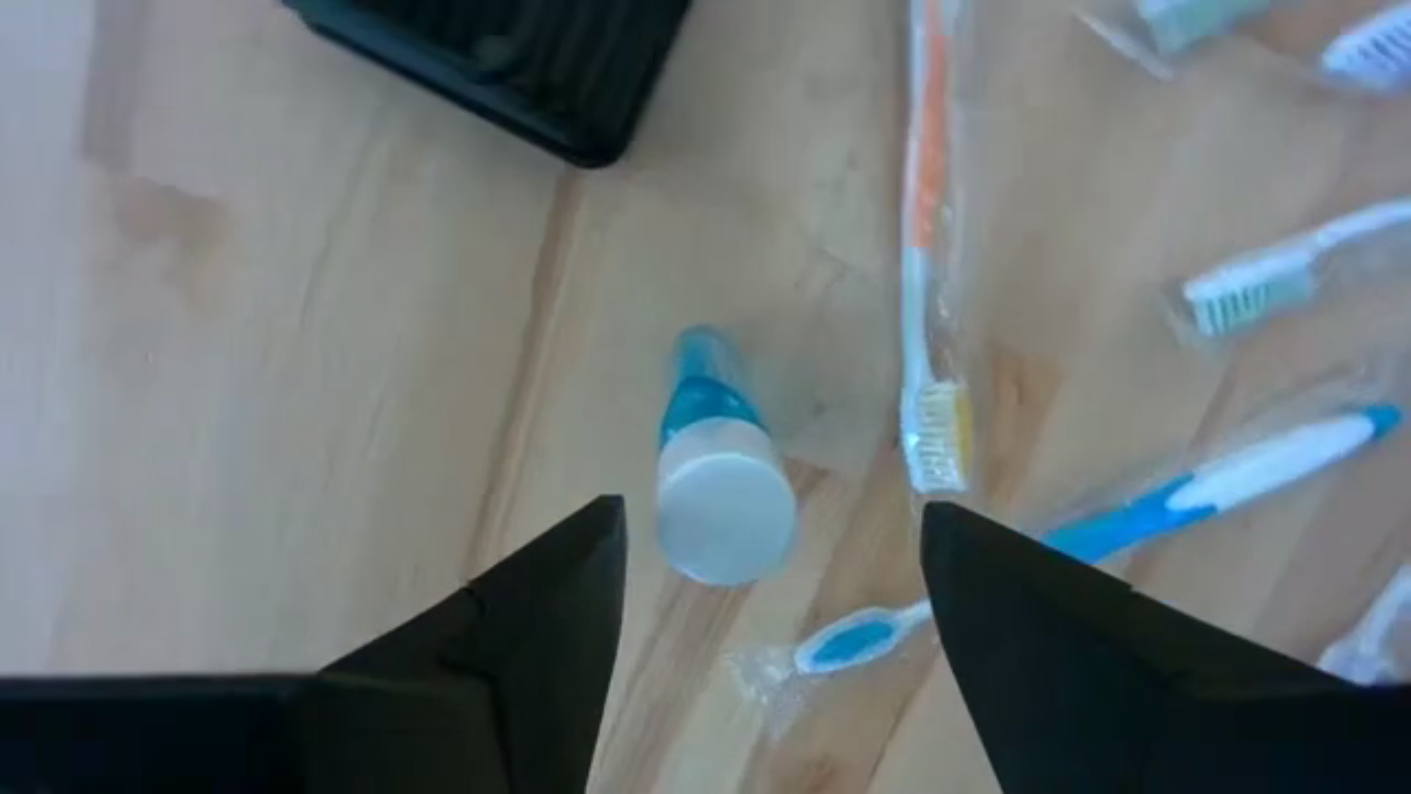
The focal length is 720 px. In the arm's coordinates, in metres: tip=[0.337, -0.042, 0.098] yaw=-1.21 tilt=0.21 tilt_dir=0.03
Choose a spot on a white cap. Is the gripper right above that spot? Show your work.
White cap: pixel (711, 459)
Going straight down, the gripper lands at: (777, 529)
Error right in the picture ≈ -0.010 m
Error up in the picture ≈ 0.012 m
Picture right, in the arm's axes = (cos(yaw), sin(yaw)) = (cos(-1.21), sin(-1.21)) = (0.353, -0.936)
Picture up, in the arm's axes = (-sin(yaw), cos(yaw)) = (0.936, 0.353)
Move = error right · picture right + error up · picture up = -0.010 · (0.353, -0.936) + 0.012 · (0.936, 0.353) = (0.008, 0.014) m
Target = tip + move = (0.337, -0.042) + (0.008, 0.014) = (0.345, -0.028) m
Length of the move = √(0.008² + 0.014²) = 0.016 m
Lined up (within 0.02 m)? 0.016 < 0.02, so yes
